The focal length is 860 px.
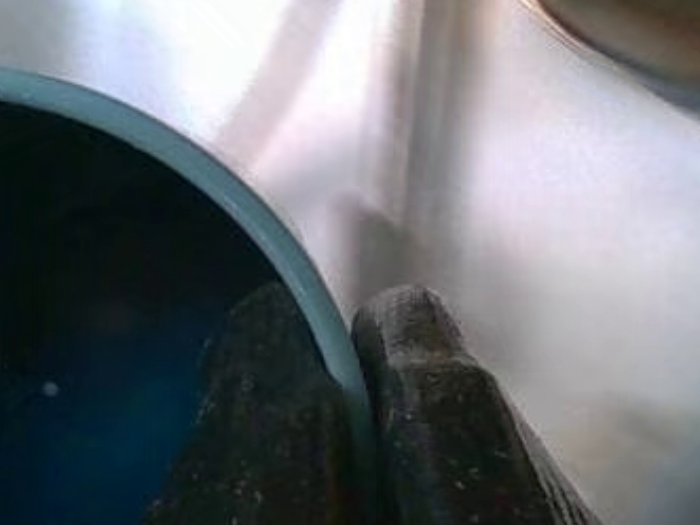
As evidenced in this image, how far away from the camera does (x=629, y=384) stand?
0.404 m

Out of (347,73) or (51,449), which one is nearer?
(51,449)

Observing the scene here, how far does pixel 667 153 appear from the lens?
15.15 inches

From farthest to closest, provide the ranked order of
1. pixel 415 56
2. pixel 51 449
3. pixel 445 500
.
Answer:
pixel 415 56
pixel 51 449
pixel 445 500

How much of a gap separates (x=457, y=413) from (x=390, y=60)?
1.081 feet

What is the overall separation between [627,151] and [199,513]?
356 mm

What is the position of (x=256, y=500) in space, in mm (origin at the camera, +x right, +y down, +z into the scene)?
(-7, 17, 60)

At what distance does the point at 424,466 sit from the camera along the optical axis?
0.213 feet

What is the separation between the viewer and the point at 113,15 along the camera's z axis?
39.4cm

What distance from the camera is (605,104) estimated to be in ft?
1.256

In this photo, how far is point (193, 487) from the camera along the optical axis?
2.47 inches

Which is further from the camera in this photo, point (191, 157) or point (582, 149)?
point (582, 149)

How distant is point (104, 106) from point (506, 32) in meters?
0.332

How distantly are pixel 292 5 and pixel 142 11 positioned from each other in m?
0.071

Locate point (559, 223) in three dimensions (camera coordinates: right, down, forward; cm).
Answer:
(9.2, -1.7, 39.3)

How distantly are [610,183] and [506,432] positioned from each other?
1.112ft

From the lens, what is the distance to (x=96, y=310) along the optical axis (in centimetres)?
15.1

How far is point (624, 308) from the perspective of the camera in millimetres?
398

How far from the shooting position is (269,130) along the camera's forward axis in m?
0.394

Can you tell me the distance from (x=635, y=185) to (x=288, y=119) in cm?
15.5

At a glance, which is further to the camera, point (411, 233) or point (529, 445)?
point (411, 233)

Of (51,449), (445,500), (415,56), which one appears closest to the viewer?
(445,500)

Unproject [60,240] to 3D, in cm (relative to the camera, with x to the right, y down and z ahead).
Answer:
(-5.0, -0.4, 14.4)
